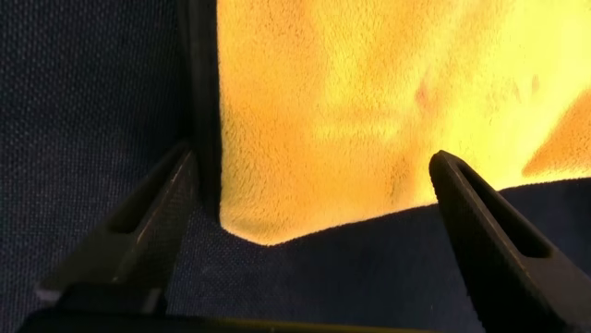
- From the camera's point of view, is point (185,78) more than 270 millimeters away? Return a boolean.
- false
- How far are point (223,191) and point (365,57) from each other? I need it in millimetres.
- 84 millimeters
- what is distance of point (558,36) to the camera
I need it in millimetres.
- 176 millimeters
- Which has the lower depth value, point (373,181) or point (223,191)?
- point (223,191)
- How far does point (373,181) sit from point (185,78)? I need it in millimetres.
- 96 millimeters
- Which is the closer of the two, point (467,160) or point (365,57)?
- point (365,57)
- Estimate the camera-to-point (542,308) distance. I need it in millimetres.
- 62 millimeters
